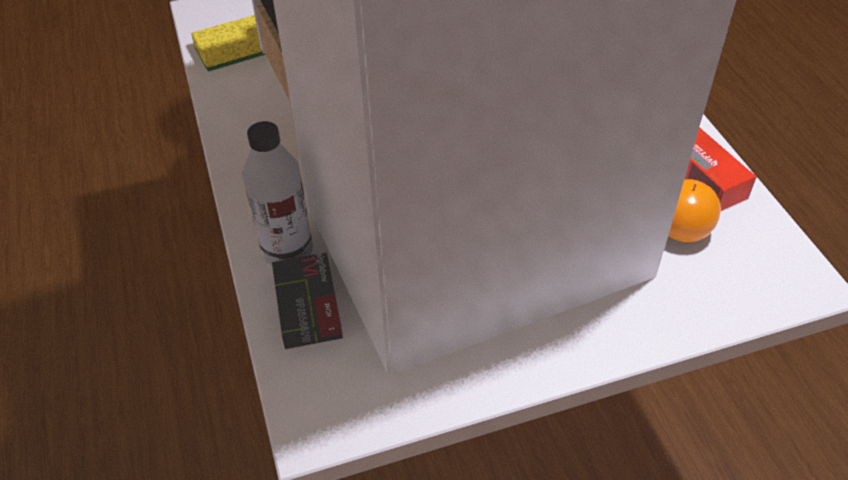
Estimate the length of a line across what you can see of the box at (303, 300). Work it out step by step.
Real size ≈ 5.7 cm
Edges: (278, 305), (334, 295)
Apparent size = √((334 - 278)² + (305 - 295)²) = 57 px
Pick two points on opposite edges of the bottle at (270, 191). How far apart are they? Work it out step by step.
Real size ≈ 5.5 cm
Edges: (248, 197), (302, 184)
Apparent size = √((302 - 248)² + (197 - 184)²) = 56 px
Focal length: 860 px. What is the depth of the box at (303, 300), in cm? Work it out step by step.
Depth = focal length · real size / apparent size = 860 · 5.7 / 57 = 86.0 cm
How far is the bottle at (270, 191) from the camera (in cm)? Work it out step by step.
Depth = focal length · real size / apparent size = 860 · 5.5 / 56 = 84.5 cm
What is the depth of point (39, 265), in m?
1.735
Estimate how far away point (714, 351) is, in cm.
84.1
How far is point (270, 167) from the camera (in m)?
0.823
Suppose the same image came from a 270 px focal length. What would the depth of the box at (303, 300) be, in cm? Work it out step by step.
Depth = focal length · real size / apparent size = 270 · 5.7 / 57 = 27.0 cm
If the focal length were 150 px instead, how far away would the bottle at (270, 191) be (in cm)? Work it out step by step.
Depth = focal length · real size / apparent size = 150 · 5.5 / 56 = 14.7 cm
